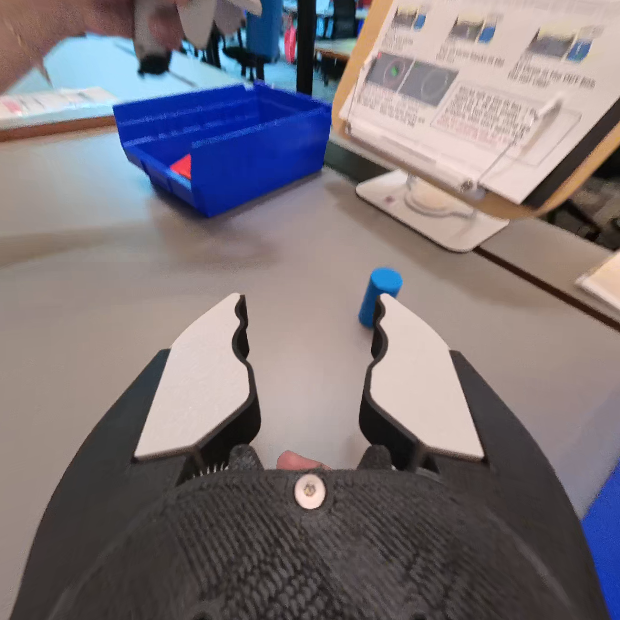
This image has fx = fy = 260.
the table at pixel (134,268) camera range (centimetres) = 32.0
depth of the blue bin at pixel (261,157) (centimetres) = 39.3
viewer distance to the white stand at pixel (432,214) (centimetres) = 42.8
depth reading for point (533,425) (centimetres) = 22.6
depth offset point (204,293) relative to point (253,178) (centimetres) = -10.6
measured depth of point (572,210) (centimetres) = 165.2
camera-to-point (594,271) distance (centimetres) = 35.9
